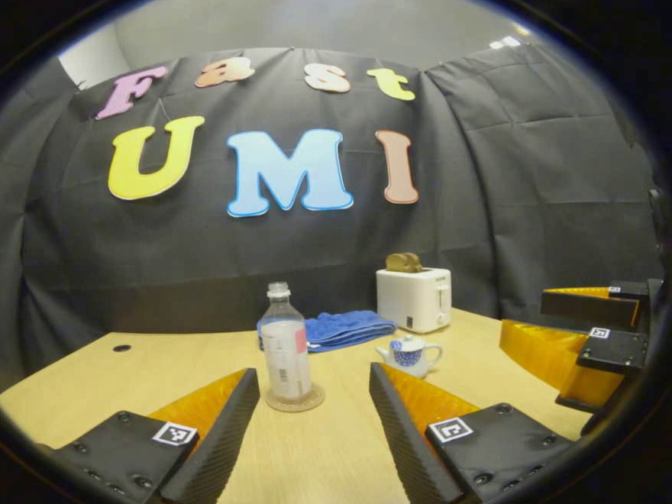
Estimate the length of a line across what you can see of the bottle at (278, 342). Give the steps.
Physical size ≈ 5.2 cm
Endpoints: (263, 344), (306, 339)
Size in pixels = sqrt((306 - 263)^2 + (344 - 339)^2) = 43 px
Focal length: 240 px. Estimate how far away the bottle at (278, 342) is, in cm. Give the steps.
Depth = focal length * physical size / size in pixels = 240 * 5.2 / 43 = 29.0 cm
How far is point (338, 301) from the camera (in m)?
0.699
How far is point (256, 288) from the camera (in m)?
0.674
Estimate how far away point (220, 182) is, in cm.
65.1
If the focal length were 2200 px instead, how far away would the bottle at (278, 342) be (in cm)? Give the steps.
Depth = focal length * physical size / size in pixels = 2200 * 5.2 / 43 = 266.0 cm
